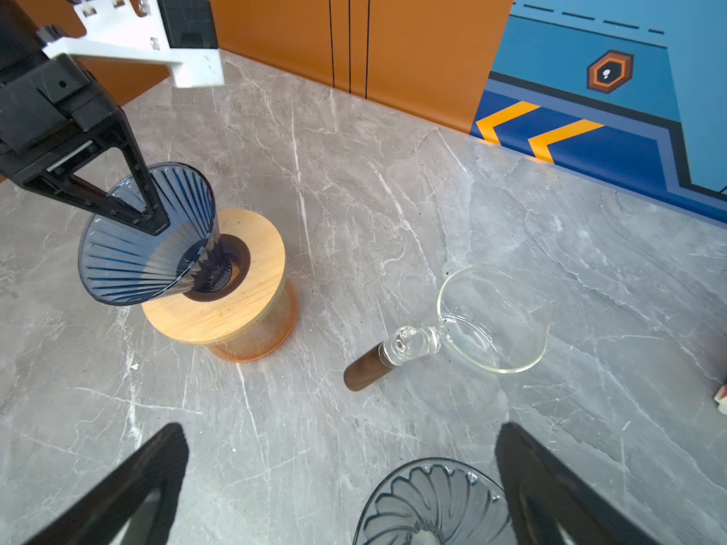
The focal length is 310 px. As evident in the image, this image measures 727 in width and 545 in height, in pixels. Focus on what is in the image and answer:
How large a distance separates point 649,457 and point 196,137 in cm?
66.5

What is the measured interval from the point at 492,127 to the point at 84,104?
519 mm

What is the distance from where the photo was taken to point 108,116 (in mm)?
153

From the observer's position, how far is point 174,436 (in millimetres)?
84

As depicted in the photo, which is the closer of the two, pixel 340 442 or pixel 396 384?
pixel 340 442

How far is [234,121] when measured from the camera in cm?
50.7

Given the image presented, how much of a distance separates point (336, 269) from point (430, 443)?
19.3 centimetres

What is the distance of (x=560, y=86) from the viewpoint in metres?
0.42

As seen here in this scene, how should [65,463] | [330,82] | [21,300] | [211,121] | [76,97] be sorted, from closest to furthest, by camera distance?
[76,97] < [65,463] < [21,300] < [211,121] < [330,82]

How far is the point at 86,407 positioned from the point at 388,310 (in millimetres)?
313

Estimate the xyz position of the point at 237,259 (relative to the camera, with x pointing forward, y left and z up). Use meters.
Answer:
(0.252, 0.107, 0.011)

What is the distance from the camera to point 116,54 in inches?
6.28

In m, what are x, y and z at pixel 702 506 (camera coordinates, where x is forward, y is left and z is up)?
(0.268, -0.271, -0.175)

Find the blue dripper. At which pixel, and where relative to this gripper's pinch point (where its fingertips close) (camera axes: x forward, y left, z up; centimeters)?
[122,269], offset (11.5, 16.7, 5.0)

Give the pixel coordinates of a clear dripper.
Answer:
[435,500]

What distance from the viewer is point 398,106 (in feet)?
1.83

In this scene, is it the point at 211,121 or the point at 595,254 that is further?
the point at 211,121

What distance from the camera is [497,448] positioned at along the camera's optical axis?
10.2 centimetres

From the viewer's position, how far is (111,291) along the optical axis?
198mm

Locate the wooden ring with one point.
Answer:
(251,302)
